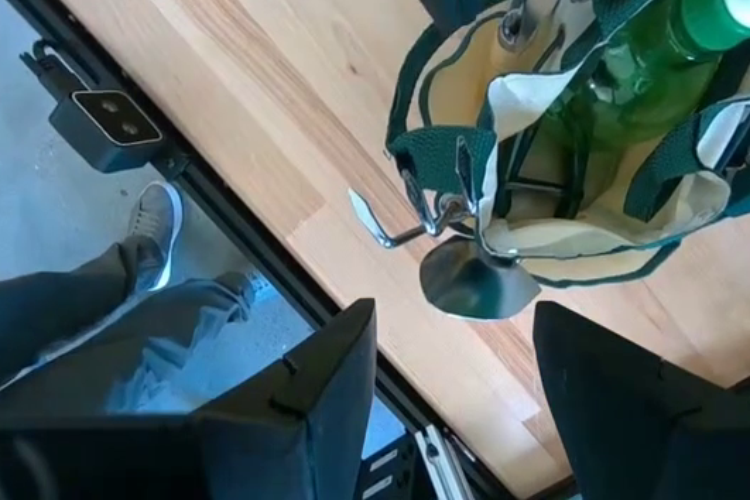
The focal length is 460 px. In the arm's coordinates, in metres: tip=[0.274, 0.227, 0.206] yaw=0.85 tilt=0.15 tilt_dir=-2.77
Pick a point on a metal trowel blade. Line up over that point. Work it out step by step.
Metal trowel blade: pixel (478, 280)
Going straight down, the gripper lands at: (470, 239)
Gap right in the picture ≈ 0.004 m
Gap up in the picture ≈ -0.014 m
Picture right, in the arm's axes = (cos(yaw), sin(yaw)) = (cos(0.85), sin(0.85)) = (0.660, 0.751)
Picture up, in the arm's axes = (-sin(yaw), cos(yaw)) = (-0.751, 0.660)
Move = gap right × picture right + gap up × picture up = 0.004 × (0.660, 0.751) + (-0.014) × (-0.751, 0.660) = (0.013, -0.006) m
Target = tip + move = (0.274, 0.227) + (0.013, -0.006) = (0.287, 0.221) m
Length of the move = √(0.013² + (-0.006)²) = 0.014 m
Lined up before moving (within 0.02 m)? 0.014 < 0.02, so yes
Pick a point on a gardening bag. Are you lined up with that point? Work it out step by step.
Gardening bag: pixel (575, 253)
Going straight down, the gripper lands at: (470, 239)
Gap right in the picture ≈ 0.043 m
Gap up in the picture ≈ -0.008 m
Picture right, in the arm's axes = (cos(yaw), sin(yaw)) = (cos(0.85), sin(0.85)) = (0.660, 0.751)
Picture up, in the arm's axes = (-sin(yaw), cos(yaw)) = (-0.751, 0.660)
Move = gap right × picture right + gap up × picture up = 0.043 × (0.660, 0.751) + (-0.008) × (-0.751, 0.660) = (0.034, 0.027) m
Target = tip + move = (0.274, 0.227) + (0.034, 0.027) = (0.308, 0.254) m
Length of the move = √(0.034² + 0.027²) = 0.043 m
Lined up (within 0.02 m)? 0.043 ≥ 0.02, so no
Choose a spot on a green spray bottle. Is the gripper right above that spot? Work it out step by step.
Green spray bottle: pixel (632, 76)
Going straight down, the gripper lands at: (470, 239)
Gap right in the picture ≈ 0.069 m
Gap up in the picture ≈ 0.062 m
Picture right, in the arm's axes = (cos(yaw), sin(yaw)) = (cos(0.85), sin(0.85)) = (0.660, 0.751)
Picture up, in the arm's axes = (-sin(yaw), cos(yaw)) = (-0.751, 0.660)
Move = gap right × picture right + gap up × picture up = 0.069 × (0.660, 0.751) + 0.062 × (-0.751, 0.660) = (-0.001, 0.093) m
Target = tip + move = (0.274, 0.227) + (-0.001, 0.093) = (0.273, 0.320) m
Length of the move = √((-0.001)² + 0.093²) = 0.093 m
Lined up (within 0.02 m)? 0.093 ≥ 0.02, so no
